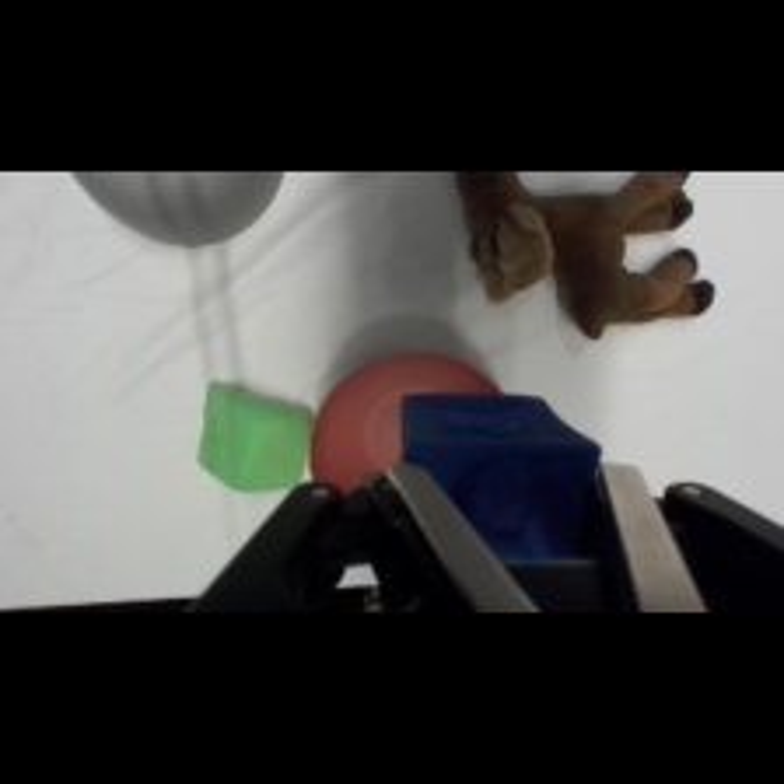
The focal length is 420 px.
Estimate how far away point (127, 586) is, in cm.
43.8
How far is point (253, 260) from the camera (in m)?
0.368
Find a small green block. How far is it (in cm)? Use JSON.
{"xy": [250, 442], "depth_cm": 36.0}
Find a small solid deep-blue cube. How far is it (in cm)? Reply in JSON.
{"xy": [519, 474], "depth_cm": 11.8}
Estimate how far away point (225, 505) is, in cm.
42.0
